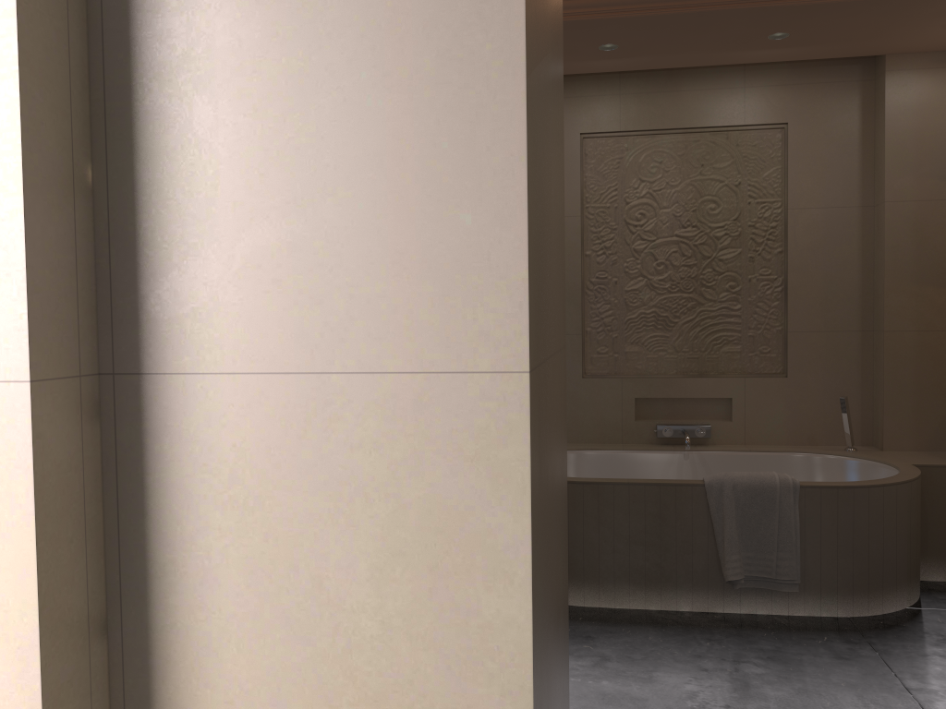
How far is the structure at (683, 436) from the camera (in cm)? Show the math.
Edges: (656, 434), (711, 435)
Actual span ≈ 28.8 cm
Span in the image = √((711 - 656)² + (435 - 434)²) = 55 px
Focal length ≈ 820 px
Depth = focal length · actual span / span in the image = 820 · 28.8 / 55 = 429.4 cm
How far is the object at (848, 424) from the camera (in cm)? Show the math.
Edges: (842, 397), (850, 451)
Actual span ≈ 27.8 cm
Span in the image = √((850 - 842)² + (451 - 397)²) = 55 px
Depth = focal length · actual span / span in the image = 820 · 27.8 / 55 = 414.5 cm
